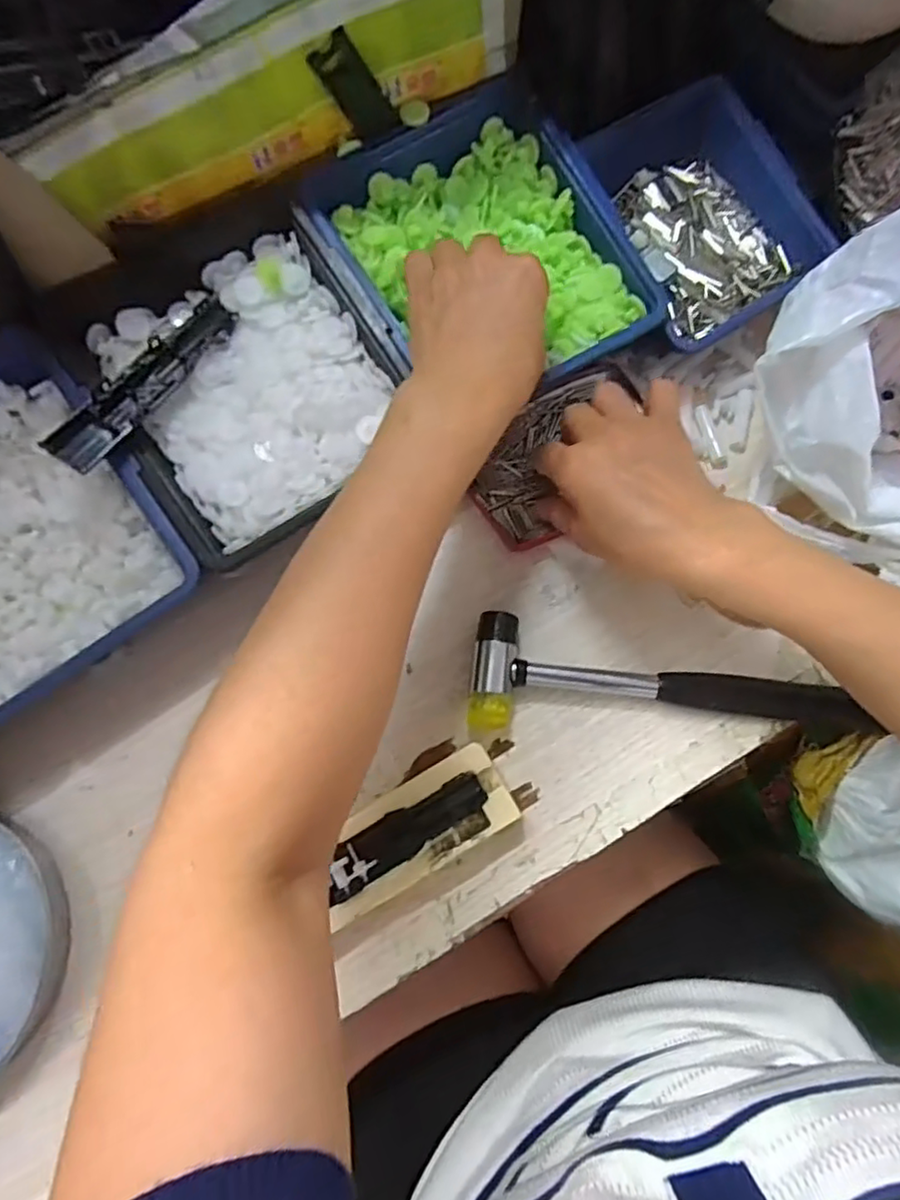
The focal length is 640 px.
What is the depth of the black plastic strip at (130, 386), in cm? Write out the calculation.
Edges: (60, 461), (224, 308)
Physical size ≈ 11.5 cm
Size in the image = √((224 − 60)² + (461 − 308)²) = 224 px
Depth = focal length × physical size / size in the image = 640 × 11.5 / 224 = 32.9 cm
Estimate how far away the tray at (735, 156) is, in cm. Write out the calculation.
Edges: (654, 102), (762, 314)
Physical size ≈ 14.2 cm
Size in the image = √((762 − 654)² + (314 − 102)²) = 238 px
Depth = focal length × physical size / size in the image = 640 × 14.2 / 238 = 38.2 cm
